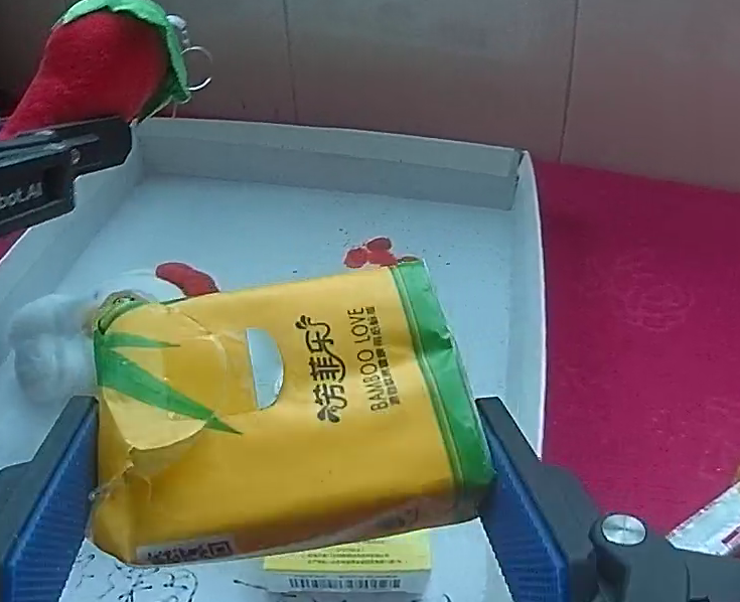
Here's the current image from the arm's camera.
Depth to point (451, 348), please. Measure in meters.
0.121m
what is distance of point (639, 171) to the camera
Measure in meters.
0.409m
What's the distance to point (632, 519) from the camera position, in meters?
0.086m
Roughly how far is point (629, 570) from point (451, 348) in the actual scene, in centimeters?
5.7cm
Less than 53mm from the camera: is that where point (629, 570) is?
no
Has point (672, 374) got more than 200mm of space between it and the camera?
yes
